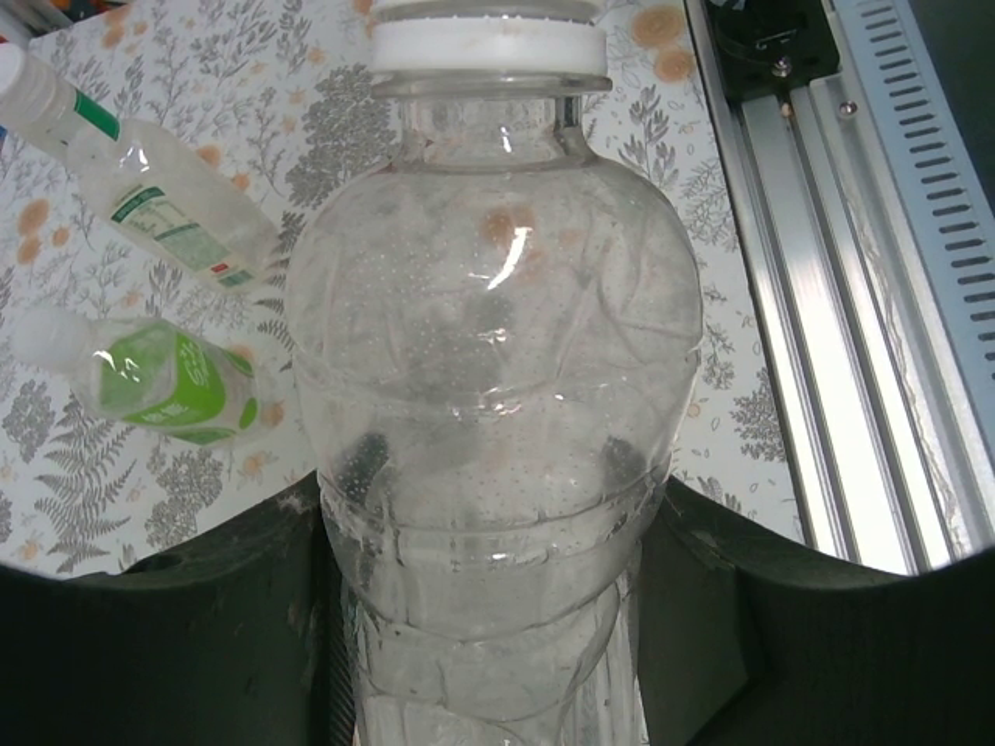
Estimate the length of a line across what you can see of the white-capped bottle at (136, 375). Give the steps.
Actual size ≈ 6.2 cm
Endpoints: (124, 422), (152, 319)
Apparent size = sqrt((152 - 124)^2 + (422 - 319)^2) = 107 px
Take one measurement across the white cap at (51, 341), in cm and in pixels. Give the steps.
Actual size ≈ 3.0 cm
Endpoints: (44, 367), (61, 310)
Apparent size = sqrt((61 - 44)^2 + (367 - 310)^2) = 59 px
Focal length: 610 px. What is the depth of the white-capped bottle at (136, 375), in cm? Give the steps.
Depth = focal length * actual size / apparent size = 610 * 6.2 / 107 = 35.3 cm
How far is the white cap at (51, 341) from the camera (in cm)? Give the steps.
Depth = focal length * actual size / apparent size = 610 * 3.0 / 59 = 31.0 cm
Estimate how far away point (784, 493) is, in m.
0.325
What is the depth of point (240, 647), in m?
0.066
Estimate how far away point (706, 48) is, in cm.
42.7
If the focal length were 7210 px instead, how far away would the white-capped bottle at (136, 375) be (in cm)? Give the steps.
Depth = focal length * actual size / apparent size = 7210 * 6.2 / 107 = 417.8 cm
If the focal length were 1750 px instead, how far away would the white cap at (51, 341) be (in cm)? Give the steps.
Depth = focal length * actual size / apparent size = 1750 * 3.0 / 59 = 89.0 cm
